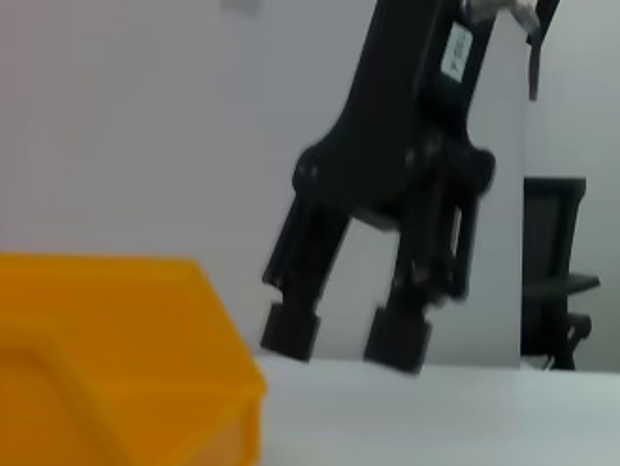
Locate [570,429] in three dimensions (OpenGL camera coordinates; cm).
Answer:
(15.2, -11.5, -66.1)

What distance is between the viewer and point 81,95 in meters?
0.873

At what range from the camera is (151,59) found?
0.857m

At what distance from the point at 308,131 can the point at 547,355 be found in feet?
3.419

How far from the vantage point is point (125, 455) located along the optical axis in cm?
41.4

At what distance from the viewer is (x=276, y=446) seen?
64.6 centimetres

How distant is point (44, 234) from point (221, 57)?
0.196 meters

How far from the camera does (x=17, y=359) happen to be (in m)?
0.420

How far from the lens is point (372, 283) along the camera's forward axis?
33.40 inches

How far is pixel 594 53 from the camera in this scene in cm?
268.3

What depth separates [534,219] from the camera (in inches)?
73.67

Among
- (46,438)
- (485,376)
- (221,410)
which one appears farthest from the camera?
(485,376)

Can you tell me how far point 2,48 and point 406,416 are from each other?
42.2 cm

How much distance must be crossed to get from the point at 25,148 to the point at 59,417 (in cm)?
50.1

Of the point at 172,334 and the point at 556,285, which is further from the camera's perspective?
the point at 556,285

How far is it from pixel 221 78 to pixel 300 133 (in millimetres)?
70

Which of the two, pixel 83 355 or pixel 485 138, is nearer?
pixel 83 355

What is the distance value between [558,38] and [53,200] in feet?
6.612

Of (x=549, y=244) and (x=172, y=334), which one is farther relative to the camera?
(x=549, y=244)

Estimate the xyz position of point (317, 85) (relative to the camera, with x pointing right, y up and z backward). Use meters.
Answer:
(0.006, 0.106, -0.834)

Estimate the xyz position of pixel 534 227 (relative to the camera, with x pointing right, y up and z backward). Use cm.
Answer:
(36.8, 1.0, -187.1)

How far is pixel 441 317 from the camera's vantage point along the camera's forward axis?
842 mm

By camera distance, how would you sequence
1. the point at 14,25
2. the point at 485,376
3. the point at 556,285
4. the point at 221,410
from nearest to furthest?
the point at 221,410, the point at 485,376, the point at 14,25, the point at 556,285
